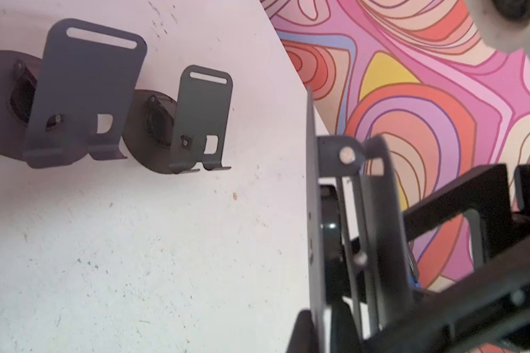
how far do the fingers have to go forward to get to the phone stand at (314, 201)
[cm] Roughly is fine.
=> About 2 centimeters, forward only.
